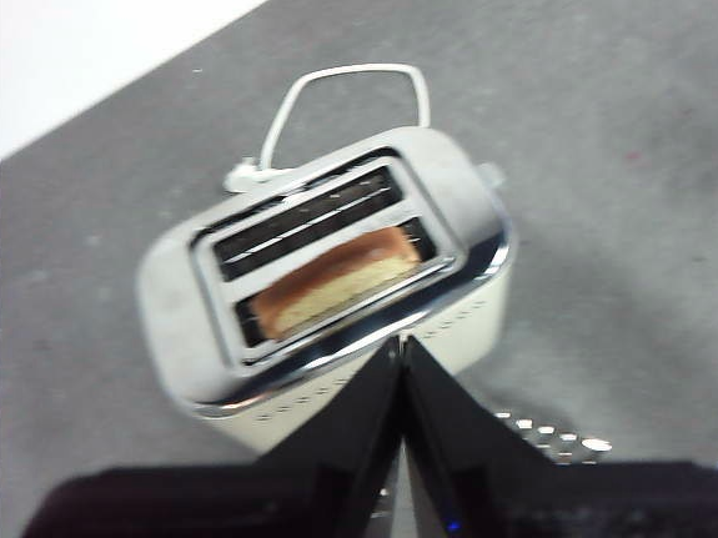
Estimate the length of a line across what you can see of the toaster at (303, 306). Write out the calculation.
Real size: about 24.9 cm
Opposite edges: (168, 392), (493, 187)
Apparent size = sqrt((493 - 168)^2 + (392 - 187)^2) = 384 px
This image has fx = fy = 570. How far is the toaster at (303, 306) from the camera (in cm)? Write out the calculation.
Distance = focal length * real size / apparent size = 570 * 24.9 / 384 = 37.0 cm
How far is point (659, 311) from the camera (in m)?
0.532
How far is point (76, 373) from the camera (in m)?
0.564
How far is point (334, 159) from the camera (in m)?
0.429
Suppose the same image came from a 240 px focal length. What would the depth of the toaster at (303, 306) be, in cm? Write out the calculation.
Distance = focal length * real size / apparent size = 240 * 24.9 / 384 = 15.6 cm
